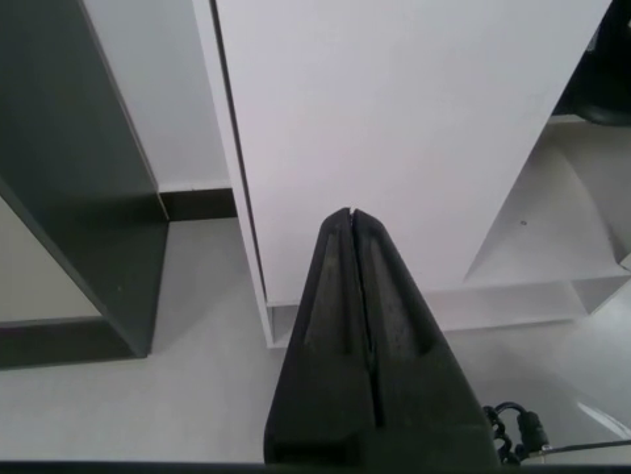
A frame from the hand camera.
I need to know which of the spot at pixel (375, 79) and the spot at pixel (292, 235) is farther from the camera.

It's the spot at pixel (292, 235).

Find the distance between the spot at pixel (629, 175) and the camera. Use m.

Looks like 0.568 m.

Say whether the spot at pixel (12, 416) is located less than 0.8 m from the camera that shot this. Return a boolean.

true

